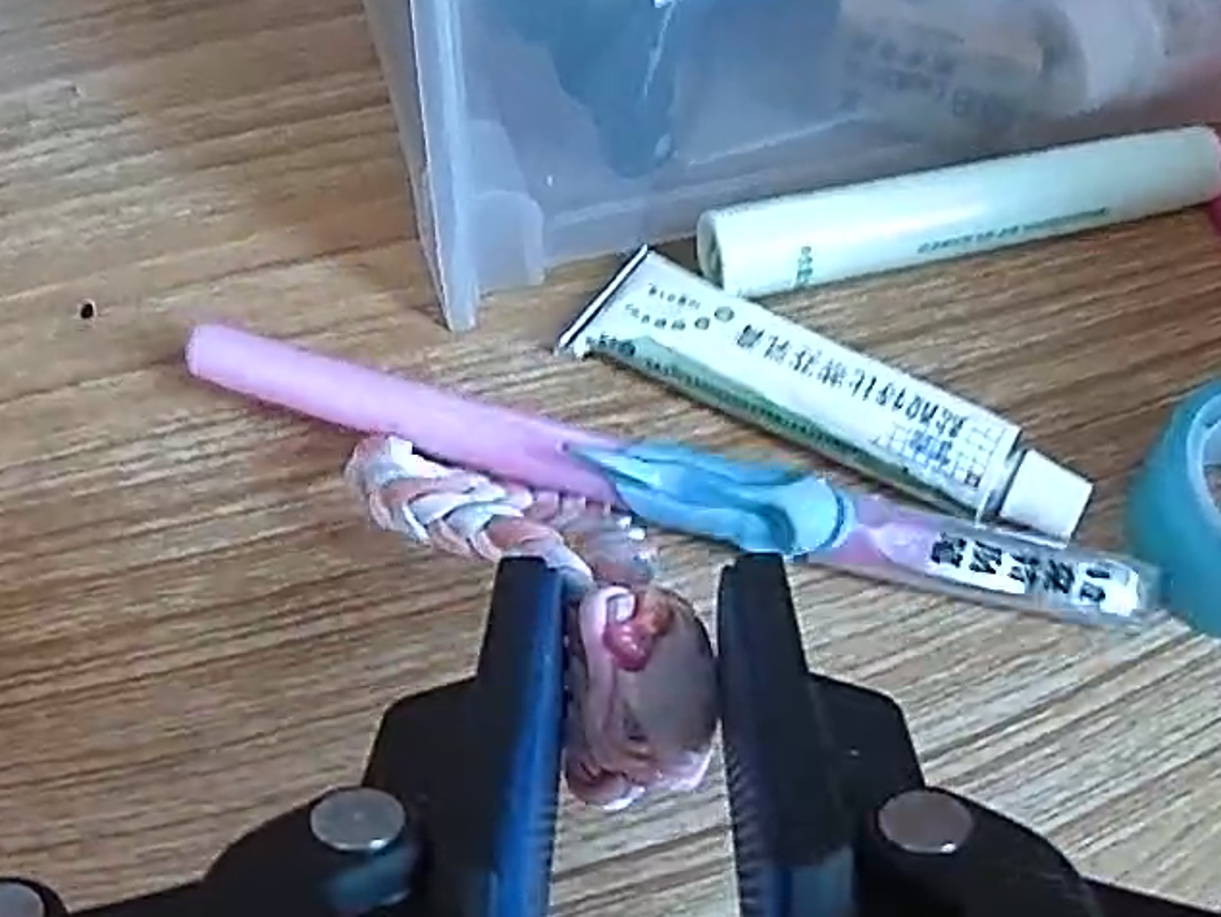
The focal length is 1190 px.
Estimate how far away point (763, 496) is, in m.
0.155
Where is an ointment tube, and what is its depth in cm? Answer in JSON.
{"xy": [821, 392], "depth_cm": 17.0}
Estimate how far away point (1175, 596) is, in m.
0.157
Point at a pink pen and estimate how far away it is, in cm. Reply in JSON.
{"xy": [455, 420], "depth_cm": 16.7}
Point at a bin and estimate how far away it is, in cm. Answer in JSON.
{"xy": [455, 16], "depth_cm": 14.3}
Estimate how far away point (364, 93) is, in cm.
22.9
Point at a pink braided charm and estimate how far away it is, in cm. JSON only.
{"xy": [628, 681], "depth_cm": 11.9}
